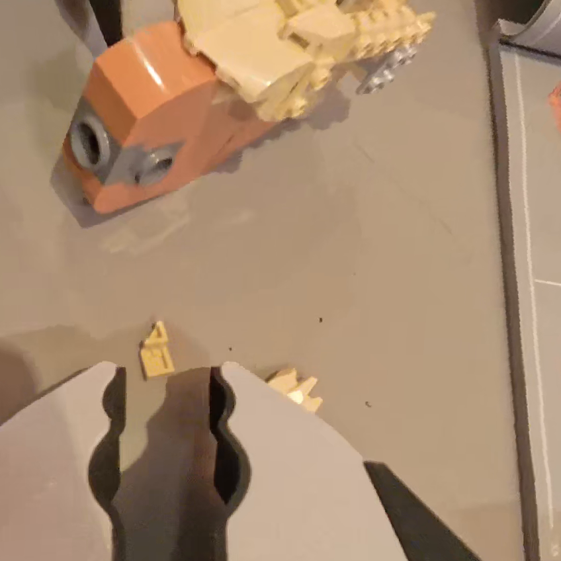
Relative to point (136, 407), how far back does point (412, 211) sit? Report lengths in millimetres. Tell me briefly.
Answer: Depth-wise, point (412, 211) exceeds point (136, 407) by 65 millimetres.
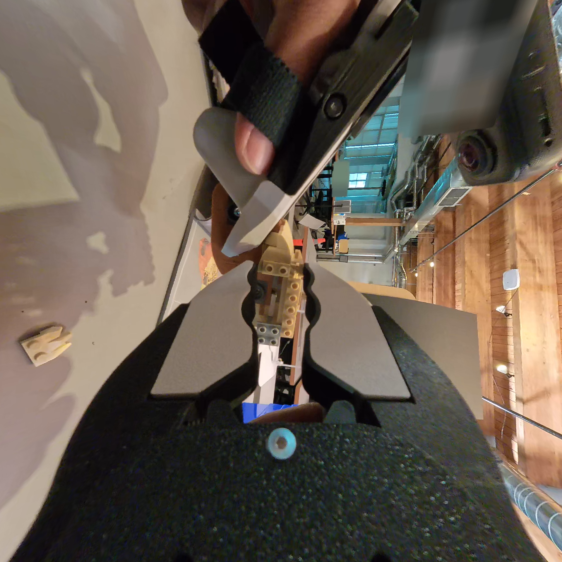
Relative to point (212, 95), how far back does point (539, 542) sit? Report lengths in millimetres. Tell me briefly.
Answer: Depth-wise, point (539, 542) exceeds point (212, 95) by 1888 millimetres.
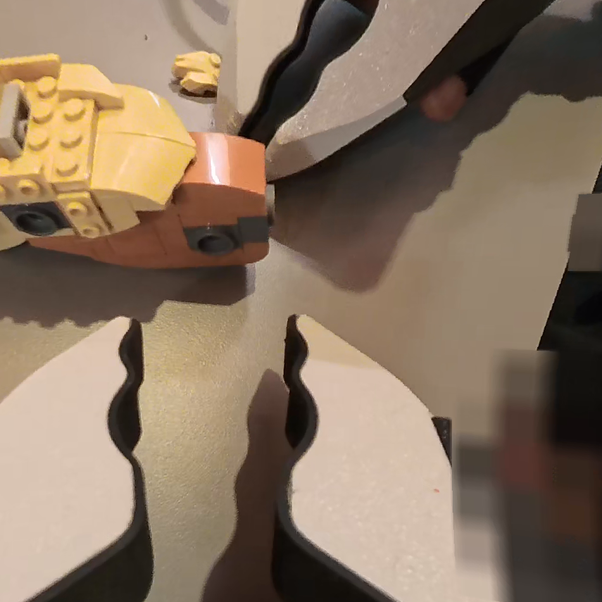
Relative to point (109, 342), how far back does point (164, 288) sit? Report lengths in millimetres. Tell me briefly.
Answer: Depth-wise, point (164, 288) exceeds point (109, 342) by 57 millimetres.
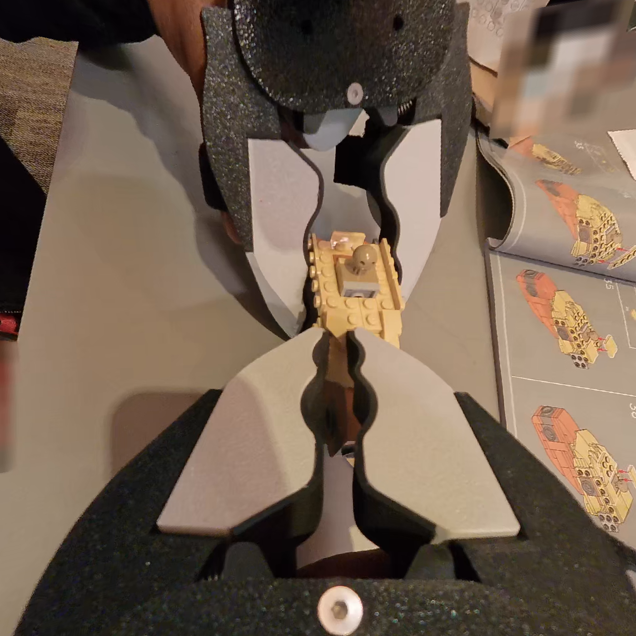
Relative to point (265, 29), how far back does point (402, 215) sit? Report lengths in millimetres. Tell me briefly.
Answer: Depth-wise, point (402, 215) exceeds point (265, 29) by 47 millimetres.
